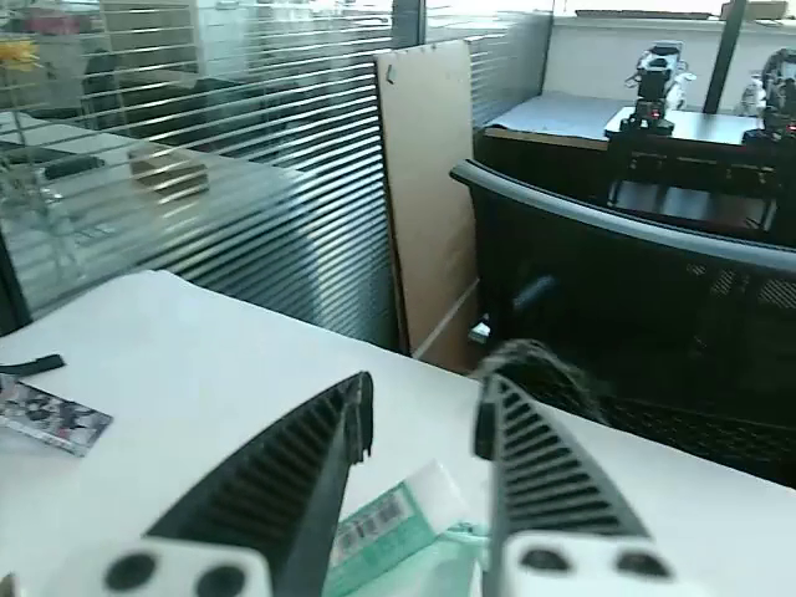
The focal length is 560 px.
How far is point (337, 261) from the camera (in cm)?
111.0
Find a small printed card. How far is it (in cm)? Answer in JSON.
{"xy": [49, 417], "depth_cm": 48.1}
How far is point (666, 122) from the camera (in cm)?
95.8
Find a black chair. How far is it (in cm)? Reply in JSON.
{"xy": [648, 310], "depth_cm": 53.0}
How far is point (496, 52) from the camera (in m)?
1.316
